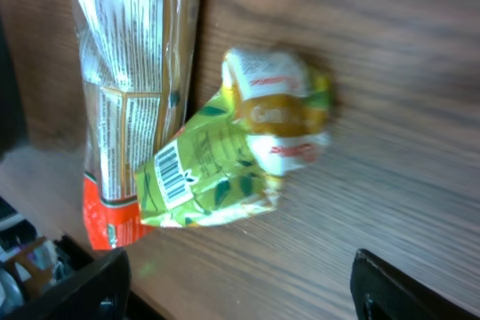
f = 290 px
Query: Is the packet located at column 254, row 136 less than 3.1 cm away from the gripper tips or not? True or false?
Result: false
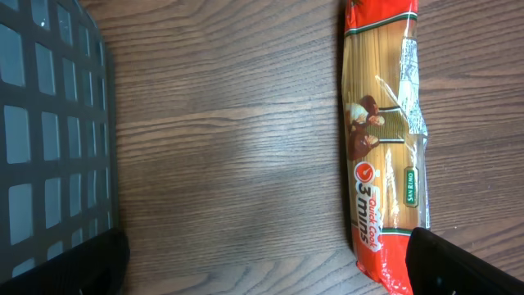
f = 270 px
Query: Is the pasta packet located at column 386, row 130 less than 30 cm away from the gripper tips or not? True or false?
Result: true
